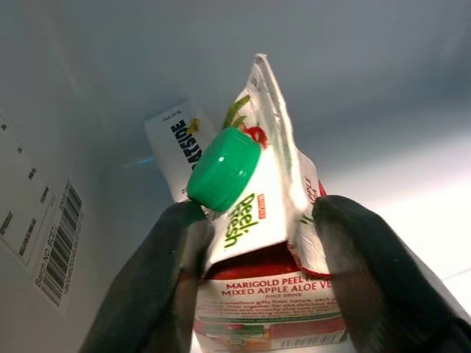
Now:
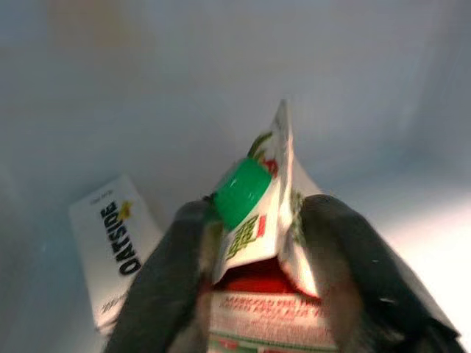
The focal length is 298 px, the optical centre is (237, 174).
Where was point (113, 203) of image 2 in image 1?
[182, 121]
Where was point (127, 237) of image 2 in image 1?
[197, 145]
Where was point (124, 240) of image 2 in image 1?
[194, 148]
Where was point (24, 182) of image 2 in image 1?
[110, 99]
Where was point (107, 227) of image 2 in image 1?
[177, 139]
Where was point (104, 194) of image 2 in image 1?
[174, 114]
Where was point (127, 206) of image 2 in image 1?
[196, 122]
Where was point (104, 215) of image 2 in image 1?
[174, 130]
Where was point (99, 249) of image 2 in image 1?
[175, 154]
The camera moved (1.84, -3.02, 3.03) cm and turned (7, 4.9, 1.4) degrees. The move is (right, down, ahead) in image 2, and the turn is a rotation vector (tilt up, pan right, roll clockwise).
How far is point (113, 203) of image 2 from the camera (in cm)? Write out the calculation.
Same point in image 1: (182, 121)
Lens distortion: small
With the camera's turn undone = (182, 121) rotated by (-7, -4.9, -1.4) degrees = (155, 159)
Shift in y = 159 - 203 = -44 px
Pixels from centre = 159 - 174 = -15 px
Depth = (focal length * move down - pixels from centre * move ahead) / shift = (298 * (-3.02) - (-15) * 3.03) / (-44) = (-899.96 - (-45.45)) / (-44) = -854.51 / (-44) = 19.4 cm
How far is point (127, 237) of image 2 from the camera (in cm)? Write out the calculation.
Same point in image 1: (197, 145)
Lens distortion: small
With the camera's turn undone = (197, 145) rotated by (-7, -4.9, -1.4) degrees = (171, 183)
Shift in y = 183 - 237 = -54 px
Pixels from centre = 183 - 174 = 9 px
Depth = (focal length * move down - pixels from centre * move ahead) / shift = (298 * (-3.02) - 9 * 3.03) / (-54) = (-899.96 - 27.27) / (-54) = -927.23 / (-54) = 17.2 cm
